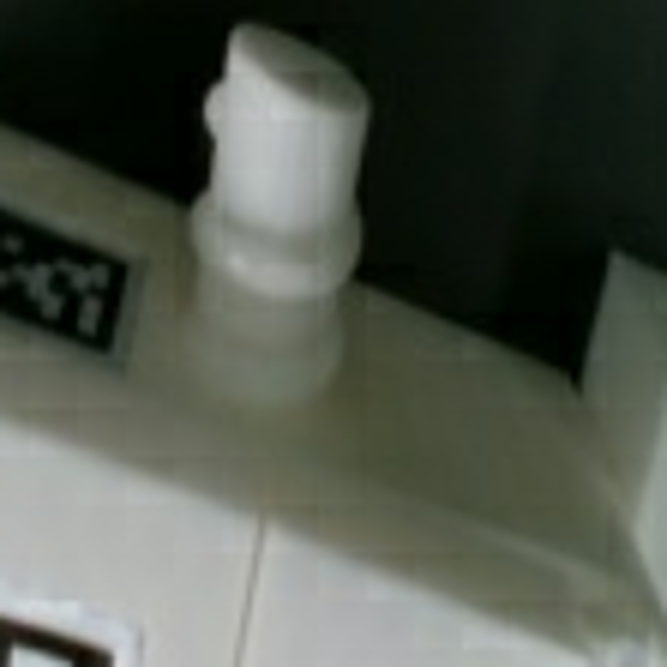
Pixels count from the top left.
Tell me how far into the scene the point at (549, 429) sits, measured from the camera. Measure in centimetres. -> 15.9
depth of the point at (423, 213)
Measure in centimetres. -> 16.9
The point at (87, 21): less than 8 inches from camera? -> yes
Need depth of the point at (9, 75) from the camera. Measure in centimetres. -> 15.8
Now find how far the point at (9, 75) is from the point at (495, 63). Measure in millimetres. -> 82
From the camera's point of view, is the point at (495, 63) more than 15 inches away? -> no
